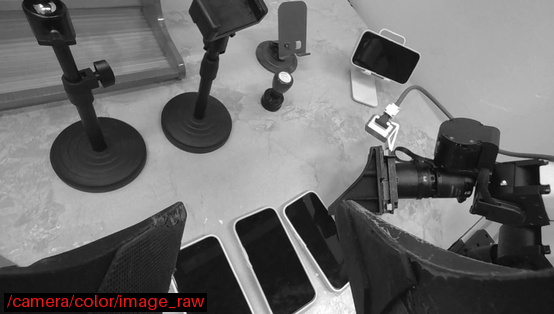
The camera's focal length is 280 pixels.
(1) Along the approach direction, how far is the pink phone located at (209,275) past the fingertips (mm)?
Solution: Approx. 51 mm.
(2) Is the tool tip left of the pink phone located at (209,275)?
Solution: No.
